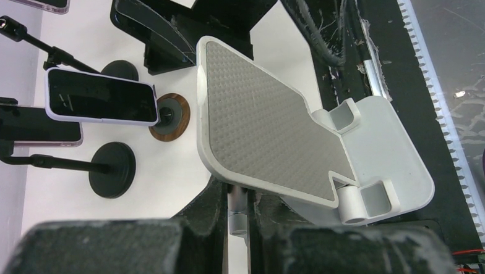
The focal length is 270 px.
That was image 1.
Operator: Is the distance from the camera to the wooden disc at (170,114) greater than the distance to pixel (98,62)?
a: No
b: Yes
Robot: a
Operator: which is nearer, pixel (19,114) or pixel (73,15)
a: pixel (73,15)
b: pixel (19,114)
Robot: b
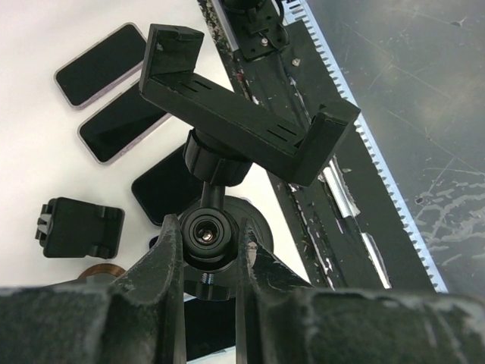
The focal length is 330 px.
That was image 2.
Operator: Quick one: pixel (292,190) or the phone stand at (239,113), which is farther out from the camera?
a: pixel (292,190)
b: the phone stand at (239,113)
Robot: a
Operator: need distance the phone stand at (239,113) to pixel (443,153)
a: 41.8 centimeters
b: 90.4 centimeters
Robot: a
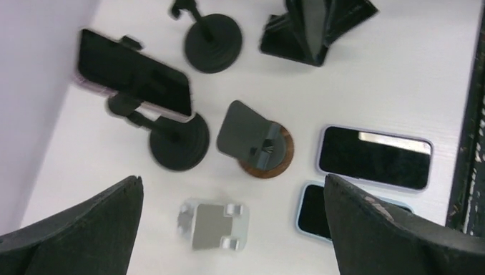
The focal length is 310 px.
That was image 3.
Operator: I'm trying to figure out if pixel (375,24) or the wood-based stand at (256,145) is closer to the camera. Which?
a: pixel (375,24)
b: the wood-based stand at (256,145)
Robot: b
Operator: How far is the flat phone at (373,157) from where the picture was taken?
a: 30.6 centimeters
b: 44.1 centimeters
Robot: b
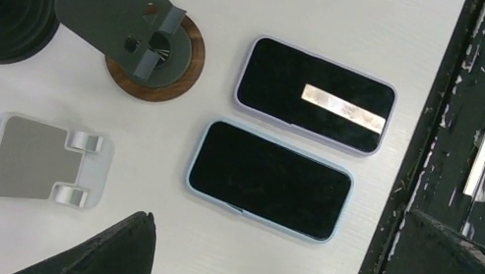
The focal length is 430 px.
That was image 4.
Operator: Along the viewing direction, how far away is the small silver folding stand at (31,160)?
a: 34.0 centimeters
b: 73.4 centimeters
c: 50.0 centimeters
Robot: a
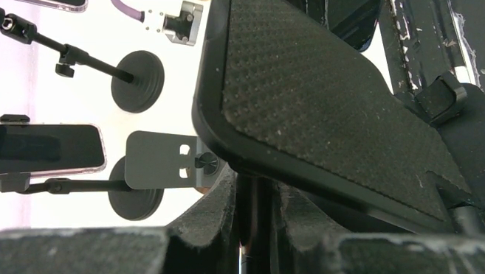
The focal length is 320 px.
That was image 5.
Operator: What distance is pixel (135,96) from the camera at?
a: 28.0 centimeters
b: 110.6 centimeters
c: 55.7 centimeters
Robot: c
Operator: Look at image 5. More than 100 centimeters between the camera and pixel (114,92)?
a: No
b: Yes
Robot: a
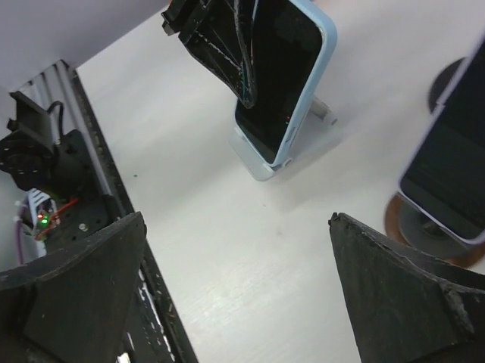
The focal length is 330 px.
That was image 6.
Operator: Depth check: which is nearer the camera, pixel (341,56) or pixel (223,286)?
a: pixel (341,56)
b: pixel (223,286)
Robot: b
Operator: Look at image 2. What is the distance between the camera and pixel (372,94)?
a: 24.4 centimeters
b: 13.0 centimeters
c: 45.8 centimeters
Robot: c
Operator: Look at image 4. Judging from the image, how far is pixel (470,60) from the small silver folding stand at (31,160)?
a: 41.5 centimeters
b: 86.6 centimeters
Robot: a
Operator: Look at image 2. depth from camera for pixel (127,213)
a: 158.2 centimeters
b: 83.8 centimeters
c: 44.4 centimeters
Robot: c
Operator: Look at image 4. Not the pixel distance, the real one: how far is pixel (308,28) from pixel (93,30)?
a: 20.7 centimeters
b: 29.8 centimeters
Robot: a
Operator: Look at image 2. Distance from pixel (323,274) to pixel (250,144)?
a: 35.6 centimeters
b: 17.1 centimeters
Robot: a
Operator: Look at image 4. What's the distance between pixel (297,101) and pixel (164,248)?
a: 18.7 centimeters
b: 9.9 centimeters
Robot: a
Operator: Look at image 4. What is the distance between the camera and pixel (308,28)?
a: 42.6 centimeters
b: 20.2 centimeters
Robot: a
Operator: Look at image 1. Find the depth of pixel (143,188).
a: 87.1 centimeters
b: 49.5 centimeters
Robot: b
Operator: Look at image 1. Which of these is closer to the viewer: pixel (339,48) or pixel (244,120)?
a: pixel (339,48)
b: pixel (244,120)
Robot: b
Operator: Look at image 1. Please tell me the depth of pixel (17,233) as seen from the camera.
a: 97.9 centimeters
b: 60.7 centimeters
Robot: b
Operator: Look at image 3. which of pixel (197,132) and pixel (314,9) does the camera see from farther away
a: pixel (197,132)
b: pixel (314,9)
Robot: a
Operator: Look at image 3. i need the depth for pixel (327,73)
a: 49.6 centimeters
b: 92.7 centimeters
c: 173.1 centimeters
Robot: a
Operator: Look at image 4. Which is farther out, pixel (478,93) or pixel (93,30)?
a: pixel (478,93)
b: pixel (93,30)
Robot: a
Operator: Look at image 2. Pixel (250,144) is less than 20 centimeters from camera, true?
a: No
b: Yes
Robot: b
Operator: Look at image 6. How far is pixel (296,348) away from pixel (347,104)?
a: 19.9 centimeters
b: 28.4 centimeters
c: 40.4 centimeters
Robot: b
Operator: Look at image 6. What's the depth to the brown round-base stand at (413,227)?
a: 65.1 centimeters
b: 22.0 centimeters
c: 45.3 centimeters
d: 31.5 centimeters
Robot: d
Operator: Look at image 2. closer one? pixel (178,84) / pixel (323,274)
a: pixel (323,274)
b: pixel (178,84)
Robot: b
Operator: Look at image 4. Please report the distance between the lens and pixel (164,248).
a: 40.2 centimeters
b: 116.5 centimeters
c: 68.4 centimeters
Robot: a
